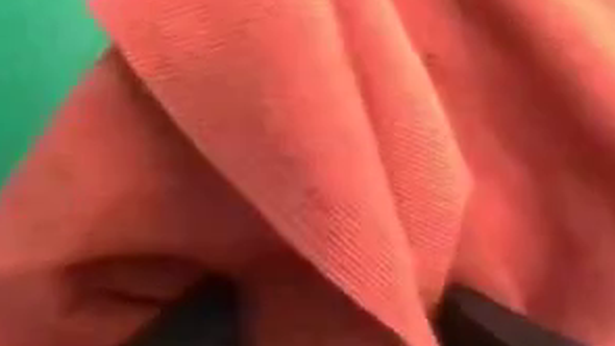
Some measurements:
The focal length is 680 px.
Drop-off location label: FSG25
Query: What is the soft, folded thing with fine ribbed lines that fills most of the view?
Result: It is a piece of reddish-orange cloth, possibly a towel.
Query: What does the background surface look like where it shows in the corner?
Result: A plain green surface
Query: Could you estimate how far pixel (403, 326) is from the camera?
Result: Around 82 millimeters.
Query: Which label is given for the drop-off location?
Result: FSG25
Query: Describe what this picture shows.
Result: A close-up of a folded coral-orange cloth with two dark gripper tips at the bottom edge and a bit of green in the upper left corner.
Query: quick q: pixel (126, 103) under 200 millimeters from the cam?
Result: Yes.
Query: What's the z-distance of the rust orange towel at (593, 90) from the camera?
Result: Around 102 millimeters.
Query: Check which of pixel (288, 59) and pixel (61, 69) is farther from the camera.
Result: Pixel (61, 69).
